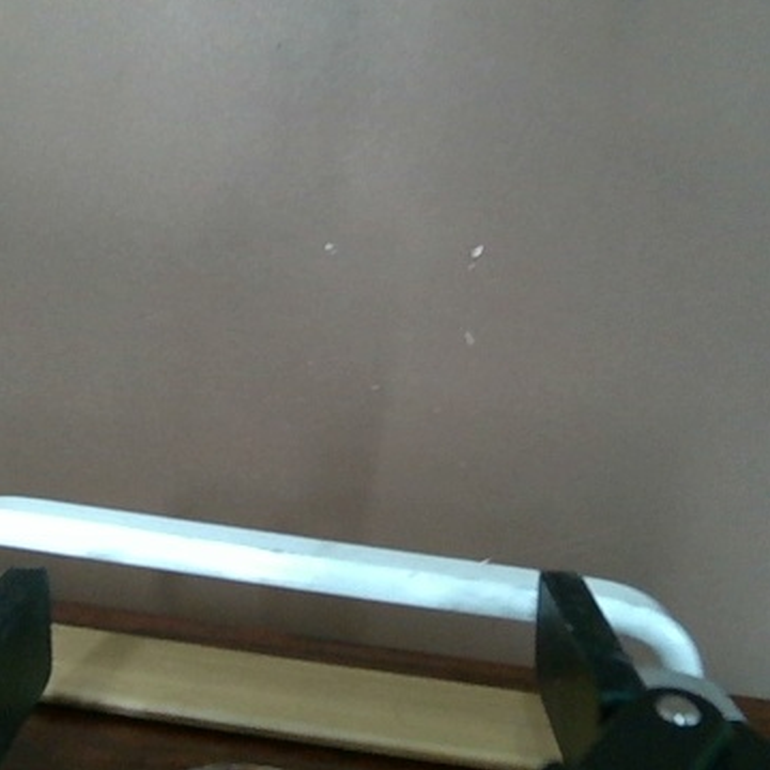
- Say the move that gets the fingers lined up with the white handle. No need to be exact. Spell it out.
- left by five centimetres; up by one centimetre
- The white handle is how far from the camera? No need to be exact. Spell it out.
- eighteen centimetres
